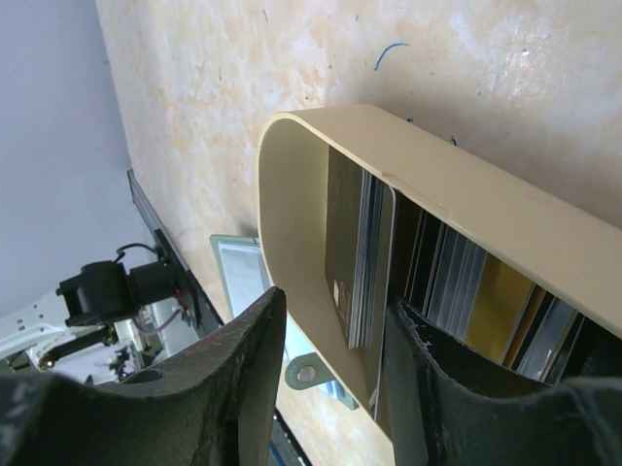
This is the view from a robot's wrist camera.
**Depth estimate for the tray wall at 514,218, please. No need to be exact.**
It's 10 cm away.

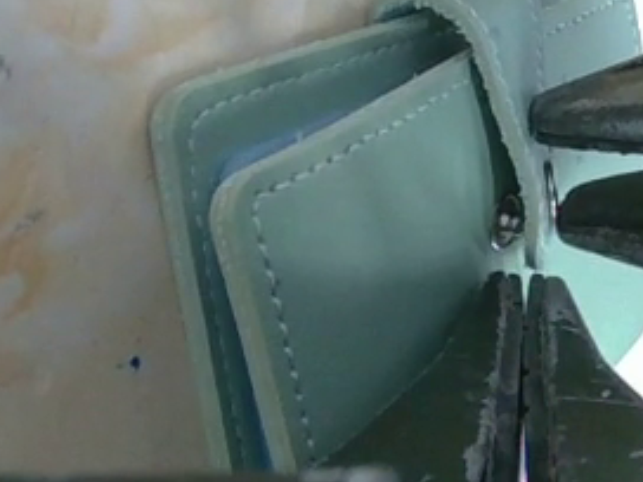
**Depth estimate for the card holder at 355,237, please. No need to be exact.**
It's 12 cm away.

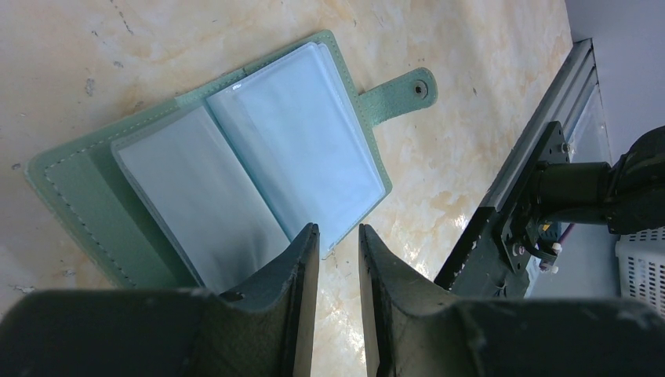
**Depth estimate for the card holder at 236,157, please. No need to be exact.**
It's 15 cm away.

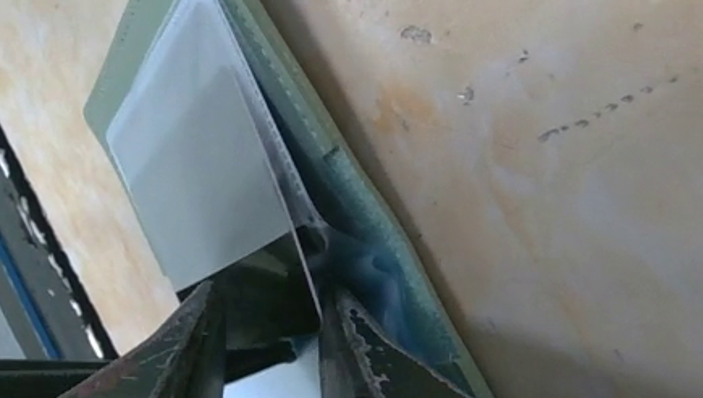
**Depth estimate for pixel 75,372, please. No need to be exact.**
It's 13 cm away.

